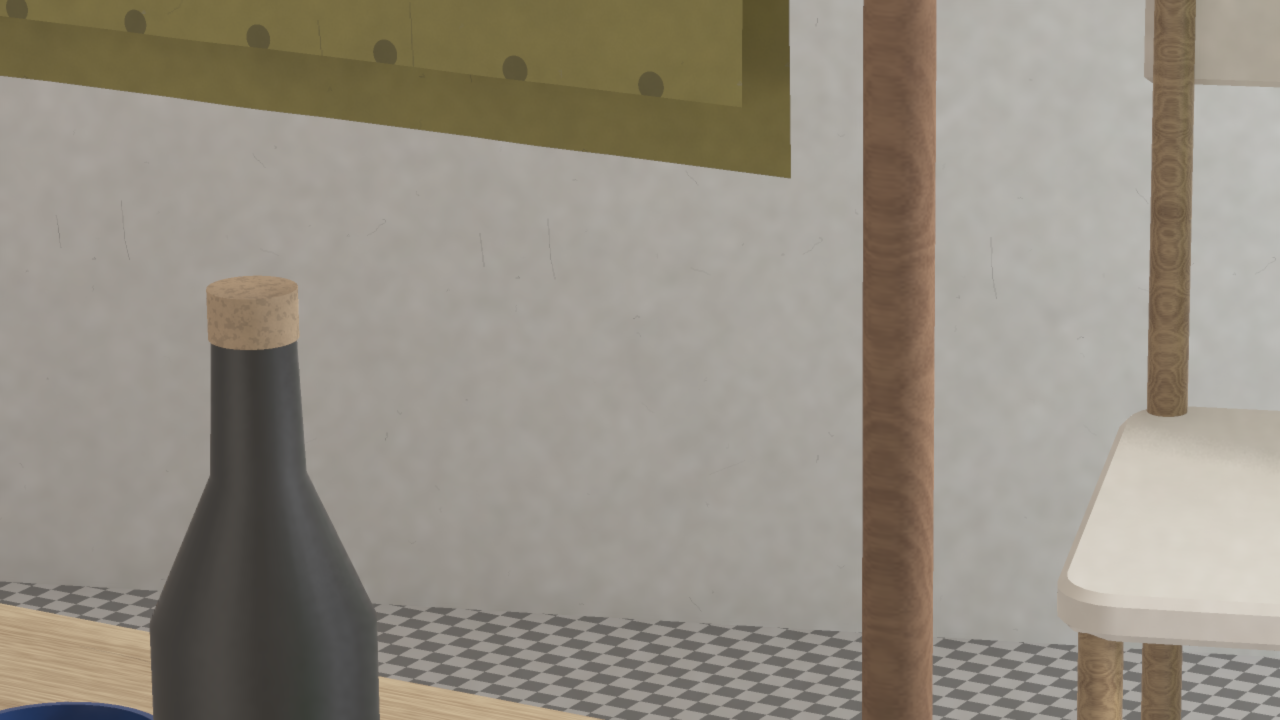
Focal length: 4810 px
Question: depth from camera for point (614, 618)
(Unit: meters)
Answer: 4.30

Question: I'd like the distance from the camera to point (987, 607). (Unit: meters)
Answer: 4.22

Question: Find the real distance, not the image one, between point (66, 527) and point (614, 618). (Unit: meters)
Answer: 0.51

